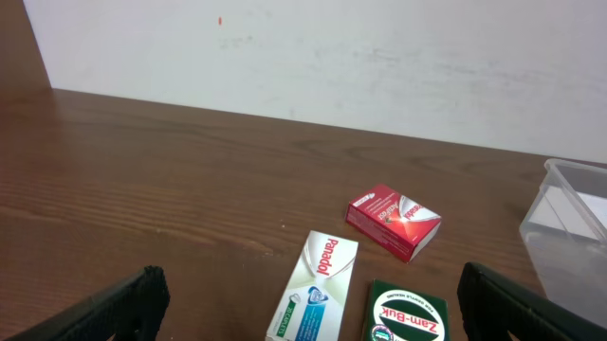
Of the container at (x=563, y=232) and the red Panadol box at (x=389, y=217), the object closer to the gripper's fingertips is the red Panadol box.
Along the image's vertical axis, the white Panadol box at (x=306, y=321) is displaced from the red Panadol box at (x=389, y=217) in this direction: down.
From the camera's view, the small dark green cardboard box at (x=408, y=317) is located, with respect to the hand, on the right.
